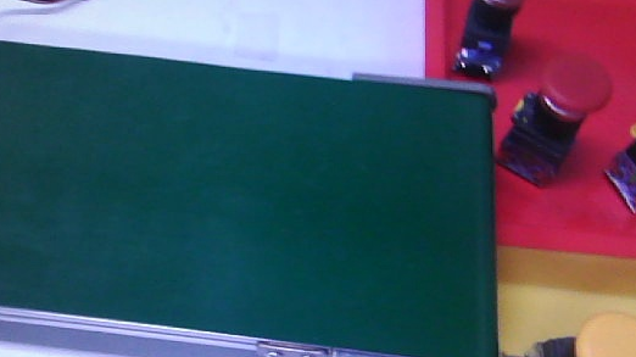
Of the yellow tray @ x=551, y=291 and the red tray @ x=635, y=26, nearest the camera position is the yellow tray.
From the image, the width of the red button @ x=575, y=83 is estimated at 3.6 centimetres.
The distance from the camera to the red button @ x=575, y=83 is 32.4 centimetres.
